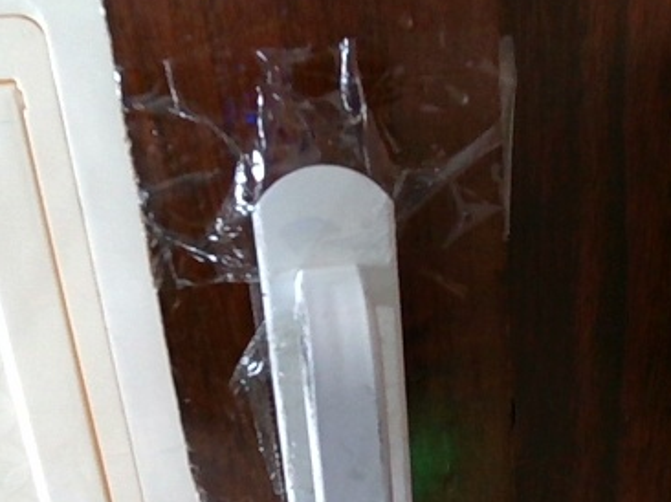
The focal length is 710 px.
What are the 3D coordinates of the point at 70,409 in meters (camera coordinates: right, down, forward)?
(-0.095, 0.058, 0.263)

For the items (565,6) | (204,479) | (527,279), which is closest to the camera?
(204,479)

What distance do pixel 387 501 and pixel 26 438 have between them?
0.587ft

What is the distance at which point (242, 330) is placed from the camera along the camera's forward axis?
16.4 centimetres

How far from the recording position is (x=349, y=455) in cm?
13.3

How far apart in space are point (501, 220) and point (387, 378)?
0.145 ft

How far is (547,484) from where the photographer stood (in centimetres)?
27.4

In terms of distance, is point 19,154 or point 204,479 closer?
point 204,479

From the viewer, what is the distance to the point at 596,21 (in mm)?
236

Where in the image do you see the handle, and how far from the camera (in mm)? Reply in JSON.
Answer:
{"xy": [340, 391], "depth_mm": 132}

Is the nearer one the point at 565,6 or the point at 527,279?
the point at 565,6

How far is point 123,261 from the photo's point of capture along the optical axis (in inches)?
9.96

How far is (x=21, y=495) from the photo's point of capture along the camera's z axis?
0.886ft

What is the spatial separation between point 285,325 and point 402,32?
67mm

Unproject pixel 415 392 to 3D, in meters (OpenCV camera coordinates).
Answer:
(0.019, 0.034, 0.167)

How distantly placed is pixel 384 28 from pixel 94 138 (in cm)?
13.0

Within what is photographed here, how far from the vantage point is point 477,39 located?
0.15 meters

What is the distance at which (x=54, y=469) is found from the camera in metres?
0.27
